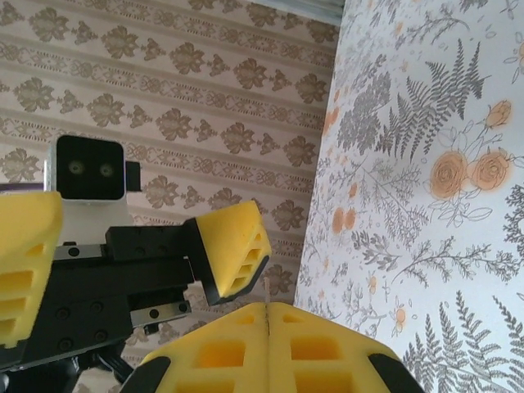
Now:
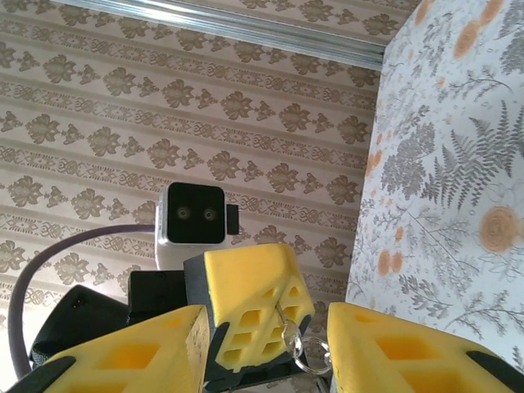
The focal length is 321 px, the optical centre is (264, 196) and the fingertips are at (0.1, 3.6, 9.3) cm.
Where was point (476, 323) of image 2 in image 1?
[423, 272]
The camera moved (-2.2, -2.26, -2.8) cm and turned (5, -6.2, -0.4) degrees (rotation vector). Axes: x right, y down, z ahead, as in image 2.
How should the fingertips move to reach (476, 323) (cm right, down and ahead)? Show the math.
Same point in image 1: (423, 272)
Lens distortion: small, but the shift is too small to rely on once the turn is undone
Depth by eye ≈ 27.0 cm
Right of the camera ≈ 18.2 cm
Down from the camera ≈ 10.9 cm
From the fingertips = (right, down, depth) − fingertips = (18.2, 10.9, 27.0) − (0.1, 3.6, 9.3) = (18.1, 7.3, 17.7) cm
Between the fingers? no
